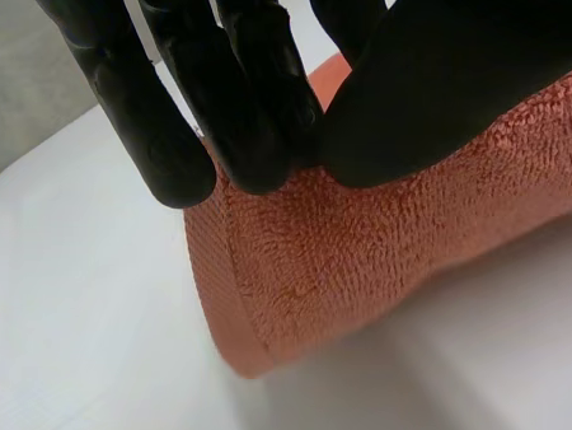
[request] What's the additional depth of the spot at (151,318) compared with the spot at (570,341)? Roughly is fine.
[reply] 13 centimeters.
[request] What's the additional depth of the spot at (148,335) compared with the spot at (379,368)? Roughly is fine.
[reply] 9 centimeters.
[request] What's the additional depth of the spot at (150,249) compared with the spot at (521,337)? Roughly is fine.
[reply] 18 centimeters.
